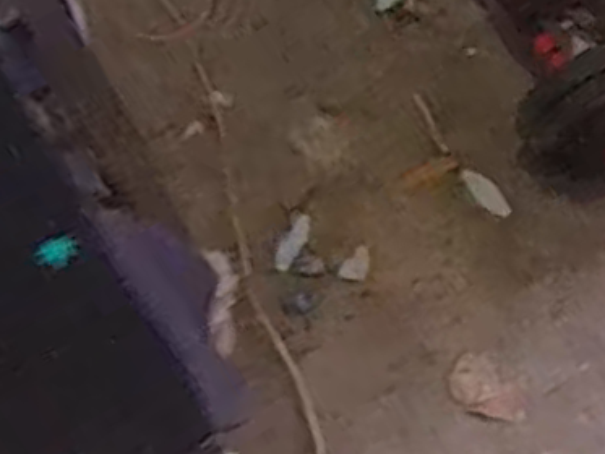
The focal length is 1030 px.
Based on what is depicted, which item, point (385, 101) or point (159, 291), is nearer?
point (159, 291)

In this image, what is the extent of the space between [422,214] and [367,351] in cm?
23.9

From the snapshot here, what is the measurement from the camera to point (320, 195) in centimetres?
166.4

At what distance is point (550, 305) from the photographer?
1.536 metres

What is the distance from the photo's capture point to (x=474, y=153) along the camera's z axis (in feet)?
5.411

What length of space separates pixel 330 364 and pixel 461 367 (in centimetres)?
19.7

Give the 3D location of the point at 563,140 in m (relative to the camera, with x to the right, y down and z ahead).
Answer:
(0.409, -0.137, 1.589)

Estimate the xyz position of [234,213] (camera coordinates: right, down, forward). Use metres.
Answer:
(-0.103, -0.021, 1.612)

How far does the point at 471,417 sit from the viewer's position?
148.3 centimetres

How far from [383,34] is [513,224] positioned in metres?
0.429

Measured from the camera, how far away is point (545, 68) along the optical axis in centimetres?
165.9

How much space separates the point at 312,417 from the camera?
1.493 meters

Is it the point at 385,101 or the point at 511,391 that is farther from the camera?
the point at 385,101

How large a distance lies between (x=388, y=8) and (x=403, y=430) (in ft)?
2.472

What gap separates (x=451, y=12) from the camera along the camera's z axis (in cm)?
179.0

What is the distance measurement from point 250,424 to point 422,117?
57.9cm

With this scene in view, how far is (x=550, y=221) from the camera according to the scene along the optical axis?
5.189ft

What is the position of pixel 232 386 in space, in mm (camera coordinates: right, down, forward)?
(-99, 232, 1517)

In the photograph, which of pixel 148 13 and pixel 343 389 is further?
pixel 148 13

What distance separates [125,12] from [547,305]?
800 mm

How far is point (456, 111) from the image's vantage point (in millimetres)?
1699
